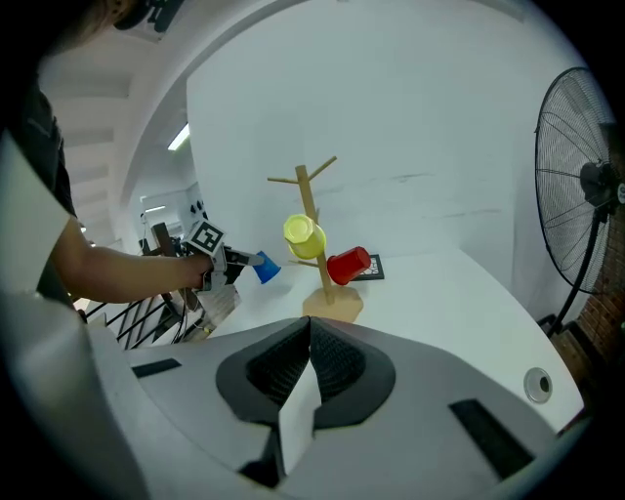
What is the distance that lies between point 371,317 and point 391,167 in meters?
0.468

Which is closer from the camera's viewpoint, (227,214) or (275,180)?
(275,180)

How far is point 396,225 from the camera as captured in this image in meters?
0.490

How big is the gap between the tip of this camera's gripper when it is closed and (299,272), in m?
0.493

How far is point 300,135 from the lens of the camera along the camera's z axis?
1.563 ft

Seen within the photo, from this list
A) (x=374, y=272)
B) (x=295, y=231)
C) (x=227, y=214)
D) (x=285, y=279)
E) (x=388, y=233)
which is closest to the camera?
(x=295, y=231)

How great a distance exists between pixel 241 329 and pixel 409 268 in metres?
0.546

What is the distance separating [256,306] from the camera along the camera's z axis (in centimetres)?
44.4

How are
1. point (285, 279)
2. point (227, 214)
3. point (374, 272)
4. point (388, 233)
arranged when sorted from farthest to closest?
point (227, 214) > point (285, 279) > point (388, 233) > point (374, 272)

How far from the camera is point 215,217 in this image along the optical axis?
2.465 feet

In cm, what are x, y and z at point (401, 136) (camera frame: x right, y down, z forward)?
(29.9, -37.1, 37.8)

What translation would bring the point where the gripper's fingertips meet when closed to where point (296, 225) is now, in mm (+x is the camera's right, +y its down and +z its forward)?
(-17, -87, 112)

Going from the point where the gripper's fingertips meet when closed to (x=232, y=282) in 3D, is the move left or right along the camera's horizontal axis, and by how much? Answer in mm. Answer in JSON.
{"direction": "left", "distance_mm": 208}

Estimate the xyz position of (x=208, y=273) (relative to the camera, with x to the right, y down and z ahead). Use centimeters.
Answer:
(-23.1, 5.9, 28.8)

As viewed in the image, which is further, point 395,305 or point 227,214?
point 227,214

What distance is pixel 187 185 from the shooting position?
3.246 m

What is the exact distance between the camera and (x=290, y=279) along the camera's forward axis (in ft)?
1.840

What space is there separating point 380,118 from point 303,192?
419mm

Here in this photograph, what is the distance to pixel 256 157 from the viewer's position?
21.97 inches

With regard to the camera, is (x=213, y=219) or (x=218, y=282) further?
(x=213, y=219)

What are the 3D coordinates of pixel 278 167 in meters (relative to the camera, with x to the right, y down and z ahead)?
(-0.135, -0.324, 0.547)

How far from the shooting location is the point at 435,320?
0.779 ft

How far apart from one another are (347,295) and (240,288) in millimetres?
775

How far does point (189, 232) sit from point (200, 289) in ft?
0.418

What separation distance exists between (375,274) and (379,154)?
1.316ft

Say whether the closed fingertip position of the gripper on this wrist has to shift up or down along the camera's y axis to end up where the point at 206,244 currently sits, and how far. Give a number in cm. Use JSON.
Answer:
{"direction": "up", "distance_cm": 5.9}

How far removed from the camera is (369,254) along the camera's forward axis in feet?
1.837
